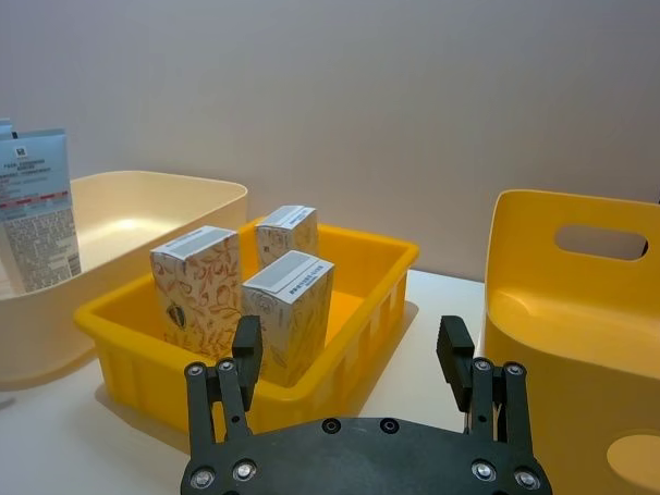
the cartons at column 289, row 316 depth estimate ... 24.8 cm.
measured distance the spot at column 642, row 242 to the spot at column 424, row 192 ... 22.2 cm.
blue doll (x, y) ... Not in this picture.
